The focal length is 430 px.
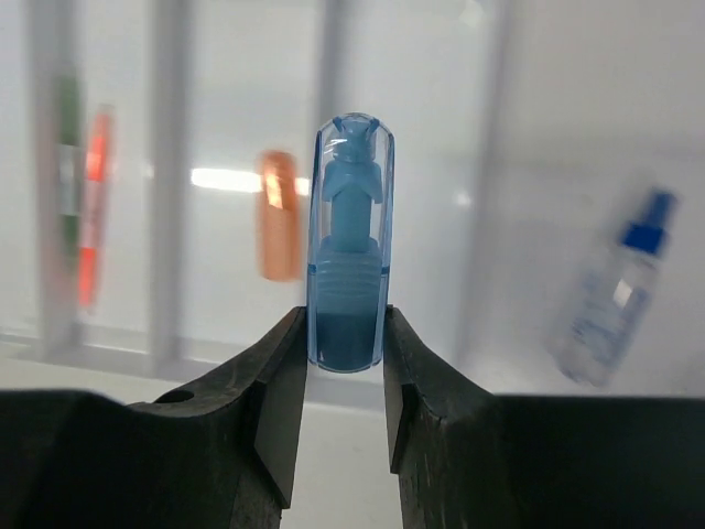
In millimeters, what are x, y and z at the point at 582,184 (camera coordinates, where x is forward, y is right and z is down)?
(279, 143, -50)

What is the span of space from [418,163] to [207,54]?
0.508ft

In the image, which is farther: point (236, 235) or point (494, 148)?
point (236, 235)

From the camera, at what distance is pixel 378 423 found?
1.055 feet

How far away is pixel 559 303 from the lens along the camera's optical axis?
294mm

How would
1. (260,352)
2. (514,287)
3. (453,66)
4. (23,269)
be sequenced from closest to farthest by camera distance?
(260,352) → (453,66) → (514,287) → (23,269)

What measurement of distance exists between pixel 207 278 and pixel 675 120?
0.33m

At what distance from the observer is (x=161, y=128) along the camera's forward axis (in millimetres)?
291

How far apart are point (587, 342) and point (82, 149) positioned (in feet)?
1.19

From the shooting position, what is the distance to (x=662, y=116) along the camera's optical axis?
0.27 metres

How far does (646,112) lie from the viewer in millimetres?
268

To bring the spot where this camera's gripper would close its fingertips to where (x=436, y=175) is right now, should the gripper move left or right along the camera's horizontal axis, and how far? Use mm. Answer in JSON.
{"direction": "right", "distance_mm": 55}

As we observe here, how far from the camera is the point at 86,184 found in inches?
11.82

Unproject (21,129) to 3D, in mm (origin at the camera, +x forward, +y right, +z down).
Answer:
(301, -240, -93)

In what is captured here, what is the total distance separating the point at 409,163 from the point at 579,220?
0.12m

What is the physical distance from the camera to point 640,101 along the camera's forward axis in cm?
26.7

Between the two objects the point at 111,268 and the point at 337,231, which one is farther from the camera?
the point at 111,268

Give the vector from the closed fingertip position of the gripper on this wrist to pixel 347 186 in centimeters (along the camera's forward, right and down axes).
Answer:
(-0.8, 0.1, -4.3)

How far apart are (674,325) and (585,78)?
0.573ft

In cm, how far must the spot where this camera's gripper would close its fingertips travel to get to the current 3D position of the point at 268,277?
15.6

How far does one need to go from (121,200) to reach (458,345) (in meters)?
0.26

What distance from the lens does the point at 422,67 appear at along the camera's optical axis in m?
0.27

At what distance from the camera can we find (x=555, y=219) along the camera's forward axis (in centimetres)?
28.4

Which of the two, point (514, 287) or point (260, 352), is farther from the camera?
point (514, 287)

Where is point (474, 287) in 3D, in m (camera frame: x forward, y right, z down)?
(0.296, 0.077, 0.018)

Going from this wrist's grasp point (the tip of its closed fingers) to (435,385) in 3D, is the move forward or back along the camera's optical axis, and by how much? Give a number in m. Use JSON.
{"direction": "back", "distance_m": 0.068}

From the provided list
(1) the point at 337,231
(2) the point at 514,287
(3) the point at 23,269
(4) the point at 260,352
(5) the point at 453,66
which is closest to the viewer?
(4) the point at 260,352
